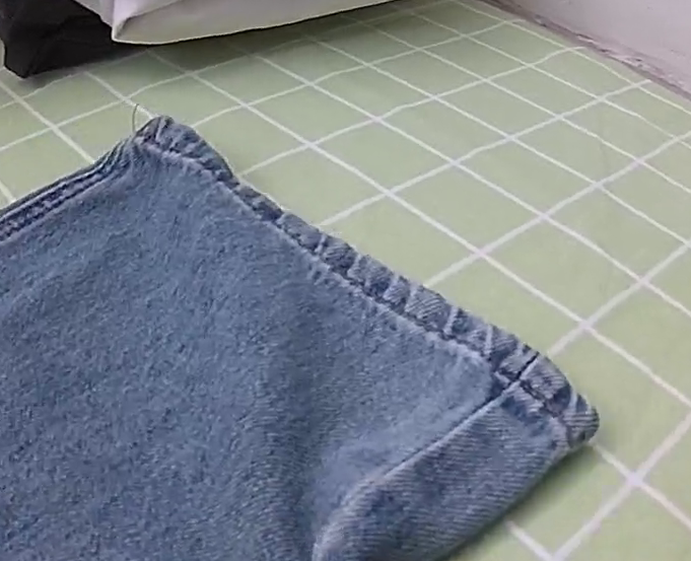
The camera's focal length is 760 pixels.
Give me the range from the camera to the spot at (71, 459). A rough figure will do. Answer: 175 millimetres or so.
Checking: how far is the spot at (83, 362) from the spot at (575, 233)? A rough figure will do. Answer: ~184 millimetres
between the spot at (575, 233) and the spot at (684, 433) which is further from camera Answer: the spot at (575, 233)
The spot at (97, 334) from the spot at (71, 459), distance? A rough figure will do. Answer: Looks like 44 millimetres.
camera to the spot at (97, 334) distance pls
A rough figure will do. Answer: Roughly 208 millimetres.
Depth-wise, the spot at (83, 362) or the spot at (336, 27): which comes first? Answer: Looks like the spot at (83, 362).
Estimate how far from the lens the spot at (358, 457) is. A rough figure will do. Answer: 177 millimetres from the camera.
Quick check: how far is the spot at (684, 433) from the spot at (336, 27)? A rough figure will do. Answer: Around 309 millimetres, point to point.
